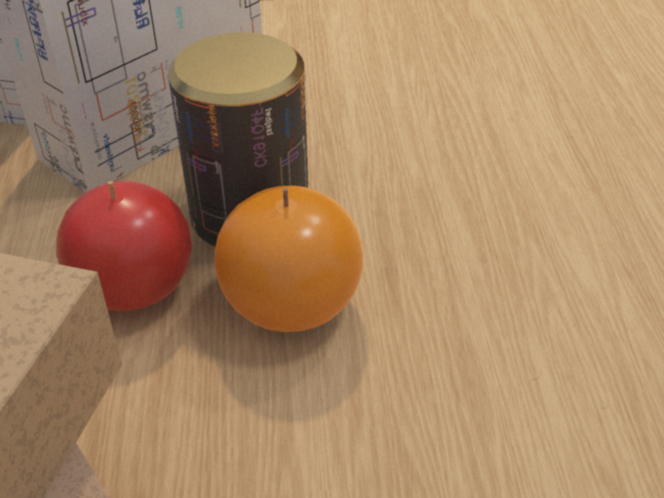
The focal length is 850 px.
measured depth of the surface at (23, 477)	12 in
further back: the surface at (334, 107) or the surface at (74, 239)	the surface at (334, 107)
the can at (237, 123) depth value	17 in
the surface at (305, 290) camera range	16 in
sensor-to-surface at (174, 280) distance	18 in
the surface at (197, 383) camera range	17 in
